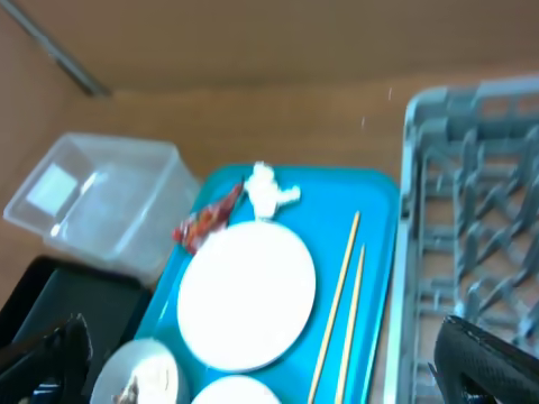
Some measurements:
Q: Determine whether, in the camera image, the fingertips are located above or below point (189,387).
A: Above
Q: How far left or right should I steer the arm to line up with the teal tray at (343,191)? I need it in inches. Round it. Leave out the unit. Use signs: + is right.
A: 4
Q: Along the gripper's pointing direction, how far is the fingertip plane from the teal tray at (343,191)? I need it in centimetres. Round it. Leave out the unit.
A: 38
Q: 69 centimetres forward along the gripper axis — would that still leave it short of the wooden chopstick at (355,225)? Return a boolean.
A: False
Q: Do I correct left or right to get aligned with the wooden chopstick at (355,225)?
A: right
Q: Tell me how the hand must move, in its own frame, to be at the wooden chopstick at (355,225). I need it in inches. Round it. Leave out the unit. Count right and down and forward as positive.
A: (5, 6, 13)
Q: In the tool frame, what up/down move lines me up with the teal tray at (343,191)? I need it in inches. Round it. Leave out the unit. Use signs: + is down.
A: 5
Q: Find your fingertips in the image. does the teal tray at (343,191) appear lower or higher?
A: Higher
